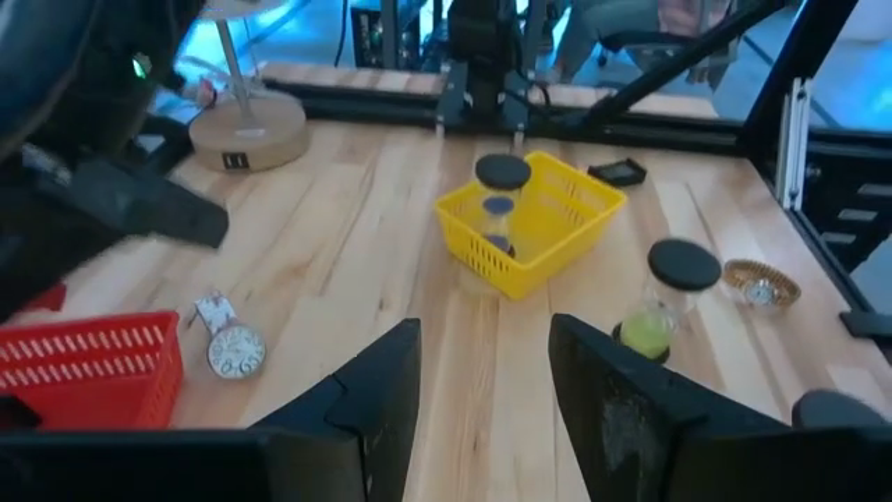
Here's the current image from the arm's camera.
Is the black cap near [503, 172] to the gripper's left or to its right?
Right.
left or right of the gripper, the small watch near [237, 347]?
Left.
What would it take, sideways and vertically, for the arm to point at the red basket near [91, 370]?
Left by 0.268 m and down by 0.132 m.
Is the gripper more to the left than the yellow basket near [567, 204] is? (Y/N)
Y.
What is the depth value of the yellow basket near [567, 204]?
0.469 m.
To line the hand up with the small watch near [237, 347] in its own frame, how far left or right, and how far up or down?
Left by 0.167 m and down by 0.122 m.
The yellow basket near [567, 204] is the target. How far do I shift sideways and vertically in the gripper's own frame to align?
Right by 0.112 m and down by 0.055 m.
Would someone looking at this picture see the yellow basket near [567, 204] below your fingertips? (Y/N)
N.
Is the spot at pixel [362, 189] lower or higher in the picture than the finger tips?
Higher.
